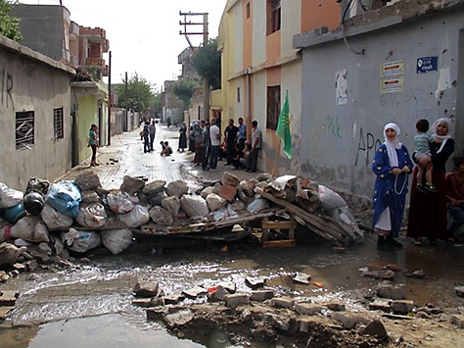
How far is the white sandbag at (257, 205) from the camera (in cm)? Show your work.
Edge pixels: (246, 209), (267, 201)
True size ≈ 30.9 cm
Size in the image = √((267 - 246)² + (209 - 201)²) = 22 px
Focal length ≈ 500 px
Distance = focal length × true size / size in the image = 500 × 30.9 / 22 = 702.3 cm
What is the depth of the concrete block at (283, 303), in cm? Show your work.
Edge pixels: (269, 302), (293, 303)
True size ≈ 21.7 cm
Size in the image = √((293 - 269)² + (303 - 302)²) = 24 px
Distance = focal length × true size / size in the image = 500 × 21.7 / 24 = 452.1 cm
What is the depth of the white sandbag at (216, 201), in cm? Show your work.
Edge pixels: (208, 208), (226, 201)
True size ≈ 27.7 cm
Size in the image = √((226 - 208)² + (208 - 201)²) = 19 px
Distance = focal length × true size / size in the image = 500 × 27.7 / 19 = 728.9 cm
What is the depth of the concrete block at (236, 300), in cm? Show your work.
Edge pixels: (223, 301), (249, 298)
True size ≈ 23.4 cm
Size in the image = √((249 - 223)² + (301 - 298)²) = 26 px
Distance = focal length × true size / size in the image = 500 × 23.4 / 26 = 450.0 cm
